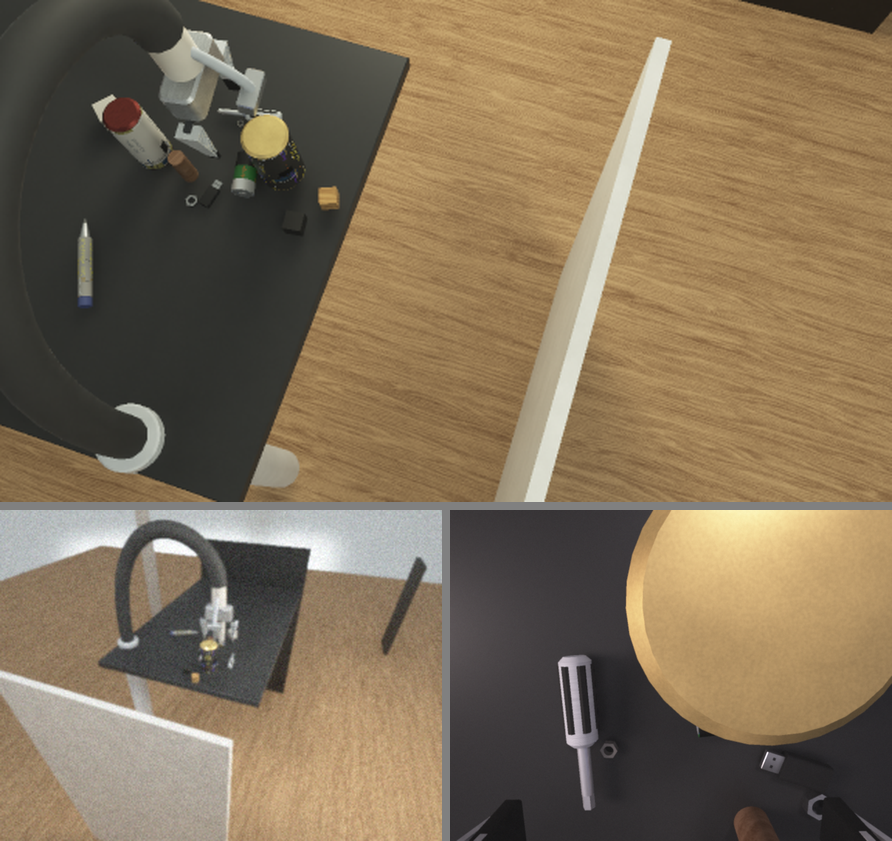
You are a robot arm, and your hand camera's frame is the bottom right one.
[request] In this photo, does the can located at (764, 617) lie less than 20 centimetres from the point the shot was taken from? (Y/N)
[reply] Y
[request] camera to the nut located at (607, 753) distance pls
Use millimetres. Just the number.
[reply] 193
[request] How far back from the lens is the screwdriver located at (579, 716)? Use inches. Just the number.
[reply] 6.8
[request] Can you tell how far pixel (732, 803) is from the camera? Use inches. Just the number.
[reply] 7.9
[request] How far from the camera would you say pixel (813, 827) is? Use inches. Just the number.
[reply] 8.0
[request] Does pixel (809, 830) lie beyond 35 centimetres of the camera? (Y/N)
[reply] N
